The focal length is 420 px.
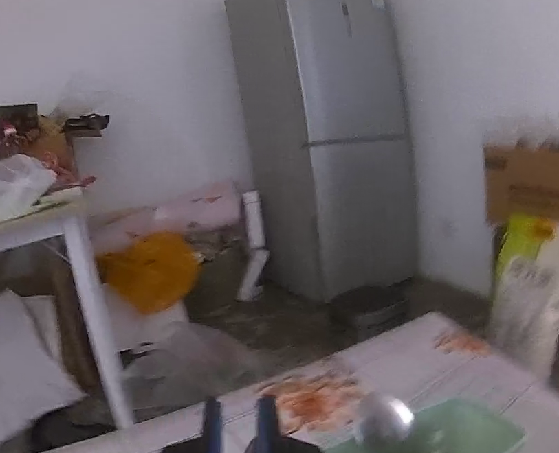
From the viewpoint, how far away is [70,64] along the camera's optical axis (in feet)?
5.742

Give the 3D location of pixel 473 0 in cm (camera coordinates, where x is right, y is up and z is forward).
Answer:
(81.9, 98.4, 146.1)

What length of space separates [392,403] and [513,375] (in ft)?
1.169

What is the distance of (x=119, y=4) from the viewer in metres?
1.815

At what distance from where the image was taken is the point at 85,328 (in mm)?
1465

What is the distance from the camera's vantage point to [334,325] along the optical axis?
149.3 cm

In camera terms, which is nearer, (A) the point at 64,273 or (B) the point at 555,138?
(B) the point at 555,138

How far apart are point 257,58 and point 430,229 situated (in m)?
1.160

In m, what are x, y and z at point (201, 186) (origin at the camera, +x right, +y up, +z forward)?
(-0.390, 0.209, 2.117)

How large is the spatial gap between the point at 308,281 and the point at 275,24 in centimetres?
116.6

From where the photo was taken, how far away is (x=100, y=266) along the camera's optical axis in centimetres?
162.5

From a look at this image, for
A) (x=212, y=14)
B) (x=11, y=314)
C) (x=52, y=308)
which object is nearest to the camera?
(x=11, y=314)

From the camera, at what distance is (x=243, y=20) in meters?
1.909

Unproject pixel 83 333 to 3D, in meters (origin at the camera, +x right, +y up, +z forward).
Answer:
(-0.743, -0.390, 1.444)

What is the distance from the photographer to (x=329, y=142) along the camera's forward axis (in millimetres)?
1750

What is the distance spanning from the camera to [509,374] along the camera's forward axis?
464 mm

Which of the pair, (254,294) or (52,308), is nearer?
(52,308)

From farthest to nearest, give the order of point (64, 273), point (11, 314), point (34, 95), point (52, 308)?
point (34, 95)
point (64, 273)
point (52, 308)
point (11, 314)

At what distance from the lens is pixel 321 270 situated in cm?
183.6

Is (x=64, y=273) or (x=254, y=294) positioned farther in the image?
(x=254, y=294)

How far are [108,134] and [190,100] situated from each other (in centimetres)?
44.3

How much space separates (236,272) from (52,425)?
1.102 m

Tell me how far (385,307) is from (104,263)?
110.2cm
